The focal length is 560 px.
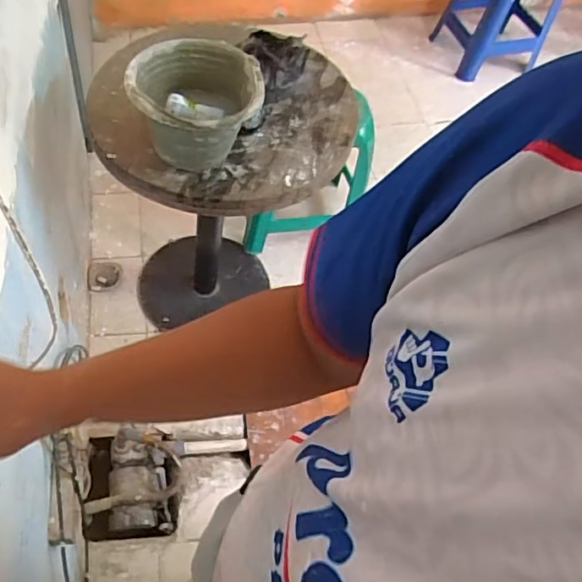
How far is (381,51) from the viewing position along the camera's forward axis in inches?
105.85

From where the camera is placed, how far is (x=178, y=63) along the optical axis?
3.537 ft

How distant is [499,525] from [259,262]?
1730 mm

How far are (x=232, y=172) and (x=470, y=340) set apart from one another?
0.924m

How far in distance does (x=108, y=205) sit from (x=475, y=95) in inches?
68.11

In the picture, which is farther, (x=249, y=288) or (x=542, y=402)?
(x=249, y=288)

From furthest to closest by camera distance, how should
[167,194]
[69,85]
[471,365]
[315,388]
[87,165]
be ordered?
1. [87,165]
2. [69,85]
3. [167,194]
4. [315,388]
5. [471,365]

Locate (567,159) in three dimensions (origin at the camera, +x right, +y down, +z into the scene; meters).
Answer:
(0.097, -0.049, 0.225)

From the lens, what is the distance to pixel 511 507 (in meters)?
0.215

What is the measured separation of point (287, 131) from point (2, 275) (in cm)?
66.3

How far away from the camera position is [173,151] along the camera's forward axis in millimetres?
1034

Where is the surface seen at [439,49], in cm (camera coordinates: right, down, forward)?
(64.6, -110.7, 268.8)

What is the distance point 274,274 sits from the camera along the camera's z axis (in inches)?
75.87

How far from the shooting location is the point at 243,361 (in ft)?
1.497

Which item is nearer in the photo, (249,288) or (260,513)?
(260,513)

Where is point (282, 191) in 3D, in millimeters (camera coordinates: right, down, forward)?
(-26, -195, 1099)

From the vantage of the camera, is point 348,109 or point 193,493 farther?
point 193,493

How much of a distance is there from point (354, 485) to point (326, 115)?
1061mm

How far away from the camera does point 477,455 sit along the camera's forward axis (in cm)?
22.8

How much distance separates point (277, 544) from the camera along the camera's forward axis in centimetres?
37.9

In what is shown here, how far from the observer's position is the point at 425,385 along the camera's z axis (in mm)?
254

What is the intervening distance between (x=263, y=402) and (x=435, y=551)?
0.236 meters

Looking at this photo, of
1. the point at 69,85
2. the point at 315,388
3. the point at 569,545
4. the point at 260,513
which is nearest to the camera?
the point at 569,545
